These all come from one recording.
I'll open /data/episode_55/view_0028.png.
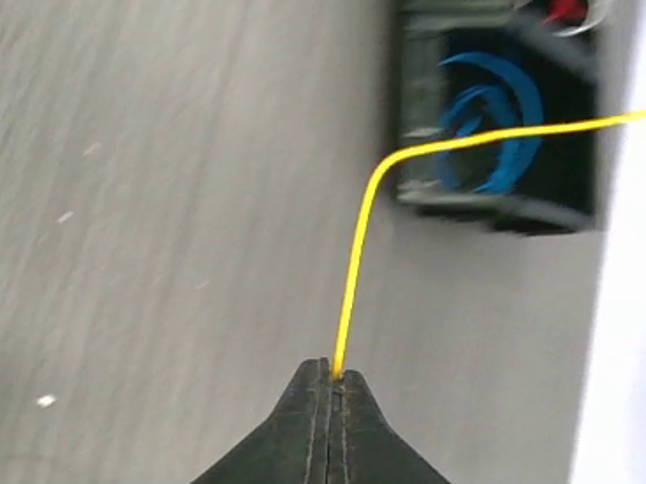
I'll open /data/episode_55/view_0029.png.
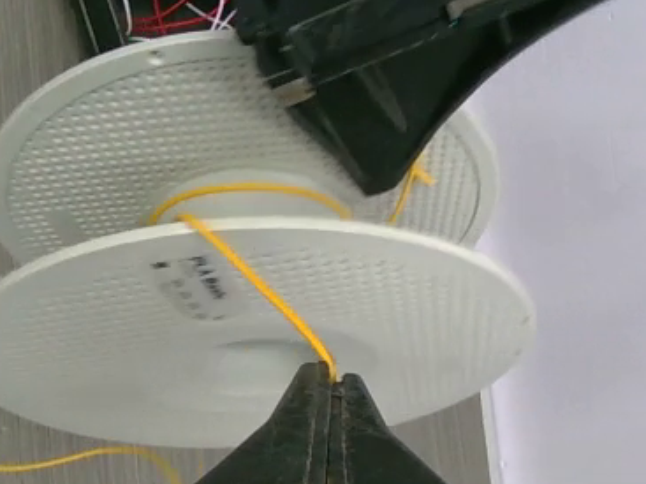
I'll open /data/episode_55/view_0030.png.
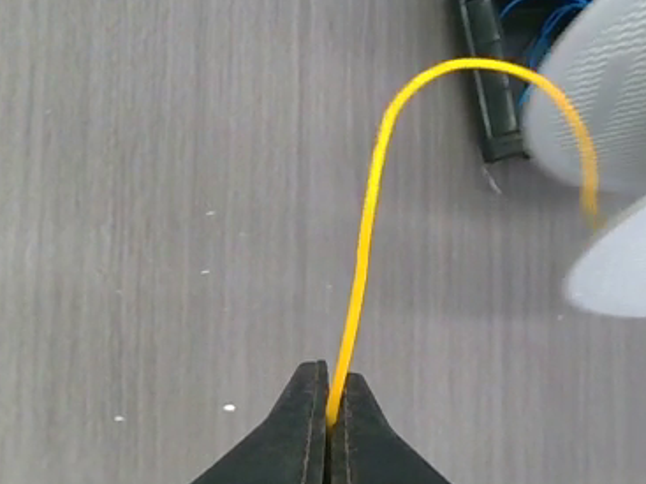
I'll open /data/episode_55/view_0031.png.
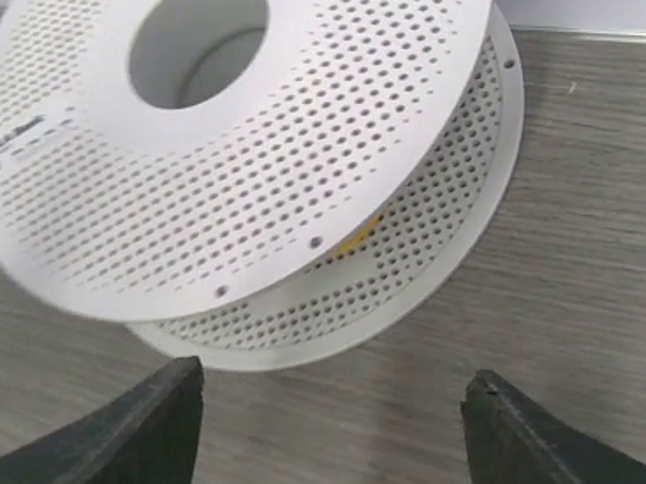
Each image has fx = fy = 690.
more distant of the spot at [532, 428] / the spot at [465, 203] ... the spot at [465, 203]
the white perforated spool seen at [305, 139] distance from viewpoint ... 199mm
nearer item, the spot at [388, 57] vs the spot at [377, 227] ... the spot at [388, 57]
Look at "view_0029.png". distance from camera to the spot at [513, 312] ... 216mm
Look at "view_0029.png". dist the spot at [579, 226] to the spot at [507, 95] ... 163mm
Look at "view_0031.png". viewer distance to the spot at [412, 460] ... 218mm
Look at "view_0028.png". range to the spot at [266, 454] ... 92mm
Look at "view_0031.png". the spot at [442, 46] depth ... 193mm
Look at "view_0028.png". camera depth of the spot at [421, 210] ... 473mm
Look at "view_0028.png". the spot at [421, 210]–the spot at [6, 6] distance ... 276mm
